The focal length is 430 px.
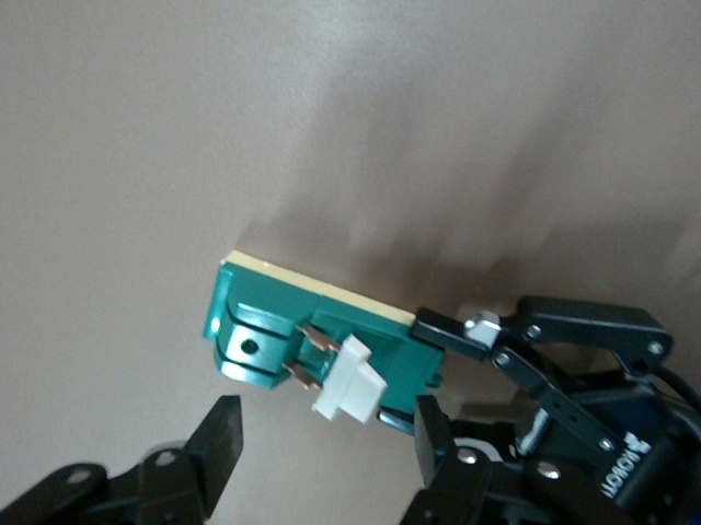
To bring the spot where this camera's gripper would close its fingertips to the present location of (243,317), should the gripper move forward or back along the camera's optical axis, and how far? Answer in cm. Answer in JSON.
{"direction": "forward", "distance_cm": 2.1}

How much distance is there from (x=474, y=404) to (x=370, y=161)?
150mm

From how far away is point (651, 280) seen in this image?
21.5 centimetres

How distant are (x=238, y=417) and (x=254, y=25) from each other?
16.6 cm

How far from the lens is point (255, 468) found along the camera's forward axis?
277mm

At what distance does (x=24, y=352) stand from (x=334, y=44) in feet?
0.841

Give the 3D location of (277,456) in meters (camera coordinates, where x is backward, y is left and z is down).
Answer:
(-0.271, 0.049, 0.124)

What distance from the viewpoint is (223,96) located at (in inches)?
7.79

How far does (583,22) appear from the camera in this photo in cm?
17.8

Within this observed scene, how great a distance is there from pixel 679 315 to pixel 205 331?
0.807 ft

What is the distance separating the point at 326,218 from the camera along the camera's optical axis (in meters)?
0.214

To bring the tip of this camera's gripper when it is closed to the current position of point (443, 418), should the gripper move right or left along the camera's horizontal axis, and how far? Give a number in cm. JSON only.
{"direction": "right", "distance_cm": 4.0}

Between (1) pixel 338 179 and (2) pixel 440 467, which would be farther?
(1) pixel 338 179

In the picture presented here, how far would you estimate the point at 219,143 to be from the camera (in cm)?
20.5

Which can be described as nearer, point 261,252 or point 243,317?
point 243,317

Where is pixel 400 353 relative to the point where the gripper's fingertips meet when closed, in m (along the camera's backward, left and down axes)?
(-0.040, -0.033, -0.017)

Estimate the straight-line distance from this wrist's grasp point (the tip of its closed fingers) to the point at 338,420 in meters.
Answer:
0.101

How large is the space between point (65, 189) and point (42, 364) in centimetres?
11.7

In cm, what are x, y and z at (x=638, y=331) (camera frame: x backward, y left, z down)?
(-17.1, -11.6, 2.8)

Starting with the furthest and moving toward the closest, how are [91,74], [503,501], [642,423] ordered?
[91,74], [642,423], [503,501]

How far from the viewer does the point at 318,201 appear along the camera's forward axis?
212mm

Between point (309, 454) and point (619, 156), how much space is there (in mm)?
240

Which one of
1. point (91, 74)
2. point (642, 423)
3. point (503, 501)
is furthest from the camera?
point (91, 74)

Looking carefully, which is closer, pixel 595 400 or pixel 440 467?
pixel 440 467

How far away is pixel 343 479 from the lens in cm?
27.4

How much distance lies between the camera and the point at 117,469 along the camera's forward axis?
28.6 centimetres

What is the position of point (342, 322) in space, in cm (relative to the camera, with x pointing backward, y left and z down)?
(-19.9, 0.5, 2.7)
